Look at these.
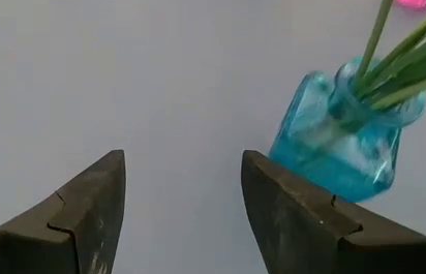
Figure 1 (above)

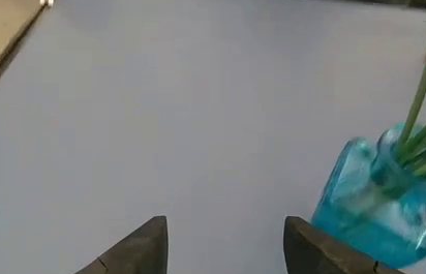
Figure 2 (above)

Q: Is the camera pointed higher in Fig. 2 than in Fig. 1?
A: yes
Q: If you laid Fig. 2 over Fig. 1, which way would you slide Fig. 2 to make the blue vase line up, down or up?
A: up
